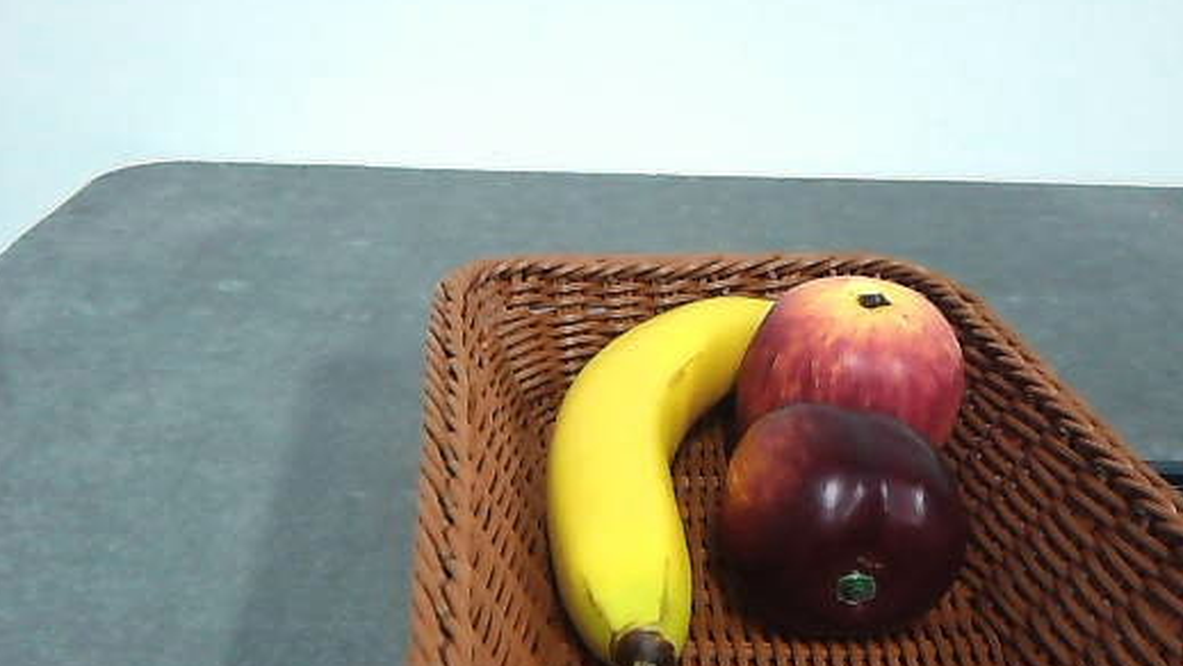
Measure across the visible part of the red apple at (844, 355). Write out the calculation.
True span ≈ 6.6 cm
Edge pixels: (749, 347), (964, 367)
Span in pixels = sqrt((964 - 749)^2 + (367 - 347)^2) = 216 px
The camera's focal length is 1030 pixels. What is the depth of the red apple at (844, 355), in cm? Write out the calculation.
Depth = focal length * true span / span in pixels = 1030 * 6.6 / 216 = 31.5 cm
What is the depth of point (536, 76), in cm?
69.1
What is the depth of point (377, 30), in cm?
67.3
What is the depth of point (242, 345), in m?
0.471
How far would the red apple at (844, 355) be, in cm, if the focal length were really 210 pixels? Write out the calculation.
Depth = focal length * true span / span in pixels = 210 * 6.6 / 216 = 6.4 cm
